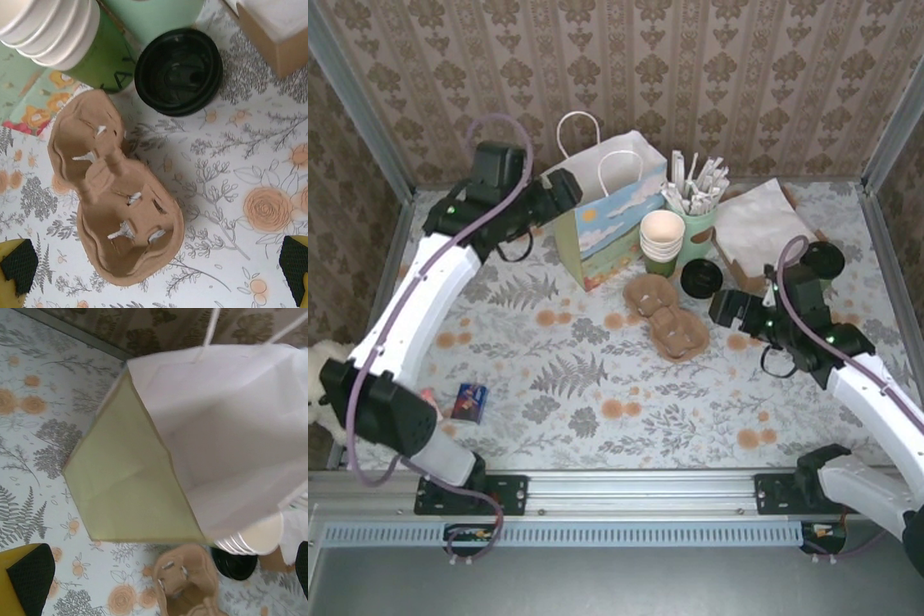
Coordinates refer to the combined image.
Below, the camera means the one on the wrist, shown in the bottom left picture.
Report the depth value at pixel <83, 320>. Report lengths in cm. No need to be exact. 45 centimetres.
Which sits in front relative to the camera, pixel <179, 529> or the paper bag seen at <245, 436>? Pixel <179, 529>.
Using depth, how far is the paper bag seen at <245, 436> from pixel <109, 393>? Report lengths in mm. 234 millimetres.
